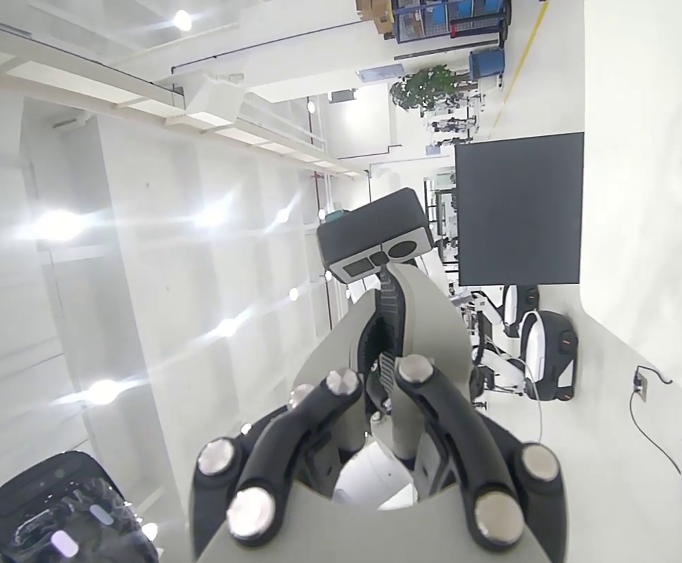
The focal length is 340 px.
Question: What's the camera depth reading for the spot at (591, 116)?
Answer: 53.2 centimetres

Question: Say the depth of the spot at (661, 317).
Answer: 35.1 centimetres

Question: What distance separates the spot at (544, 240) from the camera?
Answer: 155.5 centimetres

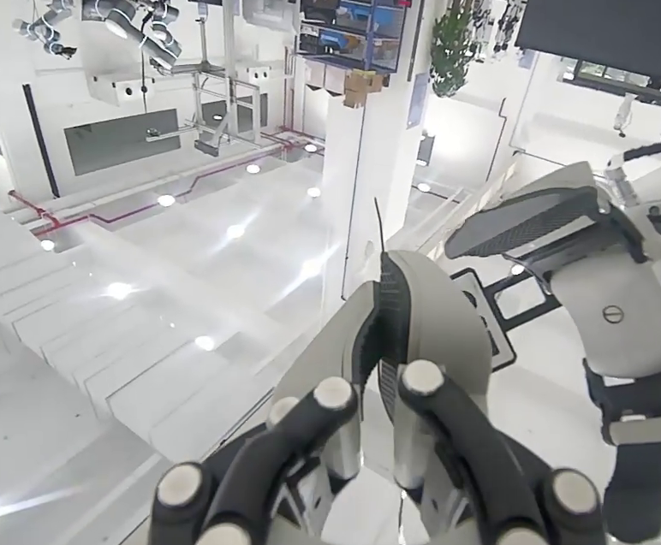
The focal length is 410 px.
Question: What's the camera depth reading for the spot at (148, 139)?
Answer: 555.0 centimetres

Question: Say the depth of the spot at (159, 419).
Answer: 326.9 centimetres

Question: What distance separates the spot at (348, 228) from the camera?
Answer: 488.8 centimetres

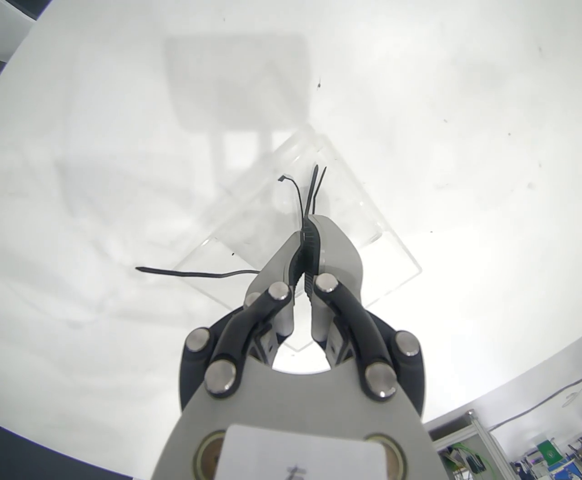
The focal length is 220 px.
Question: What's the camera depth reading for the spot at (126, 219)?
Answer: 12.7 centimetres

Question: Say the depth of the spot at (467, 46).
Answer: 11.1 centimetres

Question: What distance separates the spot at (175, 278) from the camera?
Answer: 15.1 centimetres

